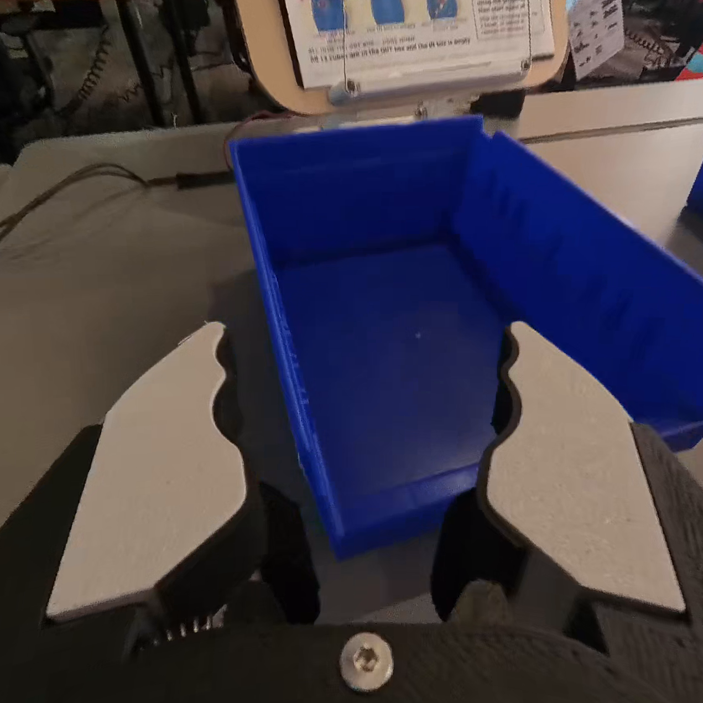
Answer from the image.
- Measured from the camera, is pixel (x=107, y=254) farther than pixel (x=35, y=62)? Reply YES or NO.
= NO
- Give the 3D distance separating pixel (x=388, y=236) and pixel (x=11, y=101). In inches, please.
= 75.1
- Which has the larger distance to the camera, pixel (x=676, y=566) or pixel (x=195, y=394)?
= pixel (x=195, y=394)
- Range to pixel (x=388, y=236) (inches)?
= 16.4
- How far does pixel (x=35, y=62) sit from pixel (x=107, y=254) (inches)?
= 72.7
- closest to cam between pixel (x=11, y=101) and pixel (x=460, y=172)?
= pixel (x=460, y=172)
